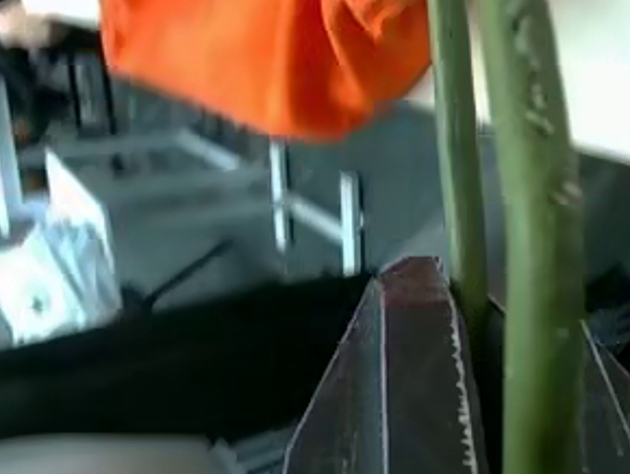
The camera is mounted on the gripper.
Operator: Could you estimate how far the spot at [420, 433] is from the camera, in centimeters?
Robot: approx. 6.3 cm
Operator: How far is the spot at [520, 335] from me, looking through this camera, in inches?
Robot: approx. 2.2 in
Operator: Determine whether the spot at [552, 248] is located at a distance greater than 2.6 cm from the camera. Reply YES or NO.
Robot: YES
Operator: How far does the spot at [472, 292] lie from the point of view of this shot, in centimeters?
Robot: approx. 8.0 cm
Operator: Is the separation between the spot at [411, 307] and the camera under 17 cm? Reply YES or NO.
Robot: YES
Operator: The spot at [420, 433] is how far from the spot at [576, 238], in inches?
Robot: approx. 0.8 in
